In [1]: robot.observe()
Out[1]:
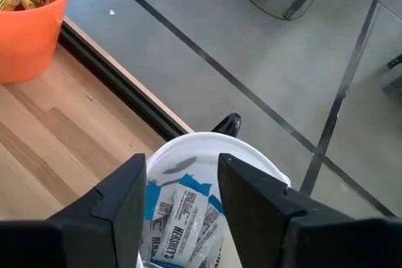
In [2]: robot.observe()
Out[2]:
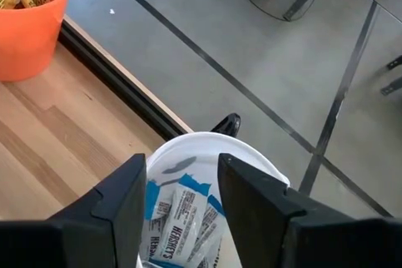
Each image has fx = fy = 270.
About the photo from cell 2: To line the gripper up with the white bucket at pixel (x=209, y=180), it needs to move 0.04 meters to the right.
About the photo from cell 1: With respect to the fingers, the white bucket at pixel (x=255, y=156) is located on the right.
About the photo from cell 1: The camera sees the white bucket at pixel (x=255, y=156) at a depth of 0.24 meters.
